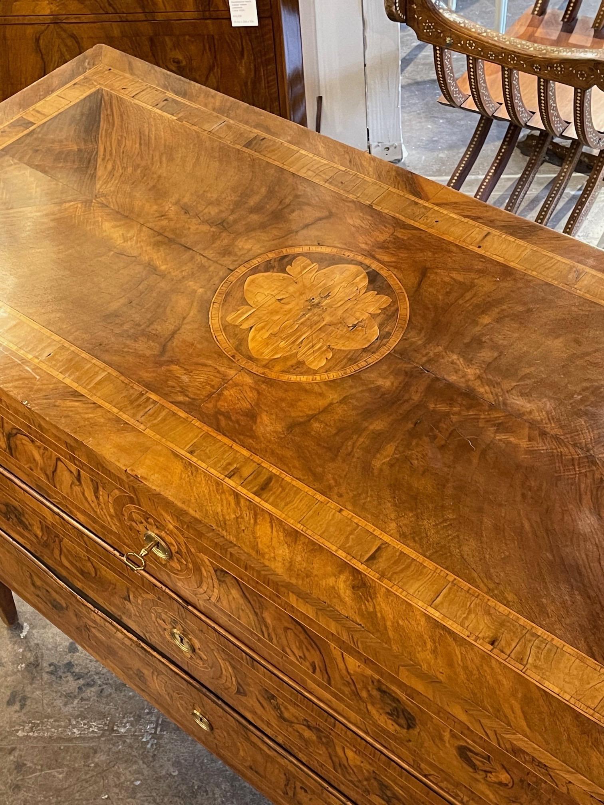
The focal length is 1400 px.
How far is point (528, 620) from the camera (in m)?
1.47
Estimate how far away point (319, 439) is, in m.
1.63
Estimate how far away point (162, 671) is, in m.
1.91
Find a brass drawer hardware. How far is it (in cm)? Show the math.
Pixel: (146, 549)
Endpoints: (126, 564), (164, 542)
Span in the image = sqrt((164 - 126)^2 + (564 - 542)^2) = 44 px
Actual span: about 5.2 cm
Depth = focal length * actual span / span in the image = 1400 * 5.2 / 44 = 165.5 cm
